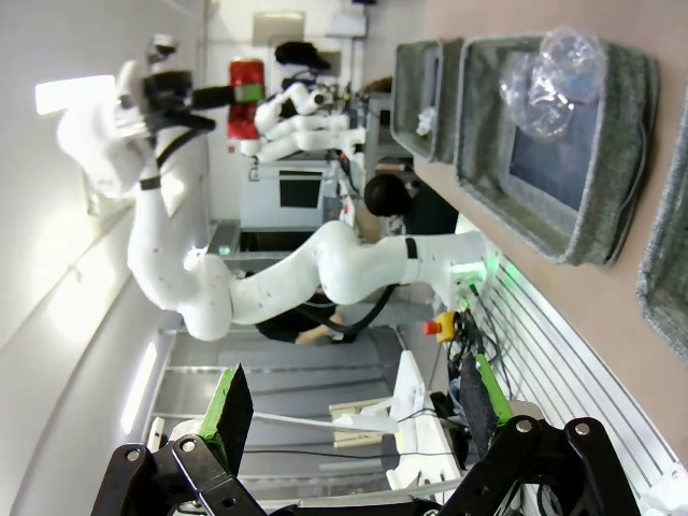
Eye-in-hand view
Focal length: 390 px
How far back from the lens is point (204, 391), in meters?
3.343 meters.
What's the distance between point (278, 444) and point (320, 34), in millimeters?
4884 millimeters.
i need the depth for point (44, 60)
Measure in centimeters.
153.8 centimeters.
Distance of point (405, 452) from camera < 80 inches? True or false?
True.
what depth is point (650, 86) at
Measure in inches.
9.6 inches.
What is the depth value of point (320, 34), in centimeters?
468.1 centimeters.
